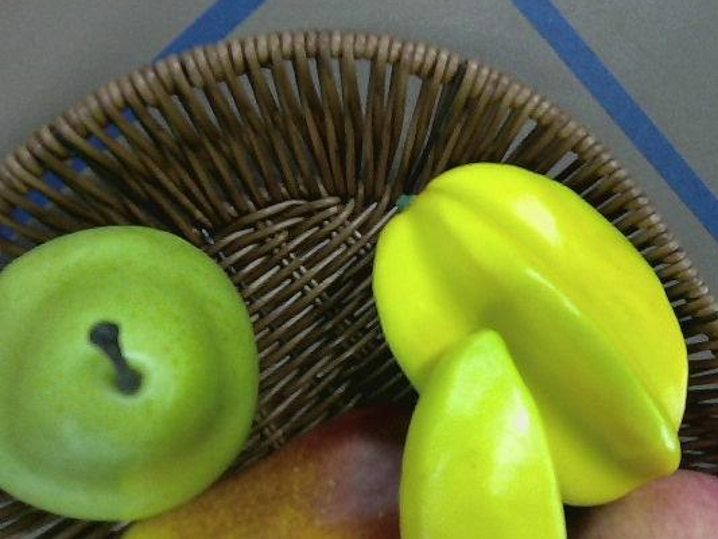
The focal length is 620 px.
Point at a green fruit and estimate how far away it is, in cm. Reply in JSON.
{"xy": [129, 351], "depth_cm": 12.6}
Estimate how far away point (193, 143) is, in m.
0.18
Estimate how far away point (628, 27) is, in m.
0.22
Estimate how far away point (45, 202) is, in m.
0.17
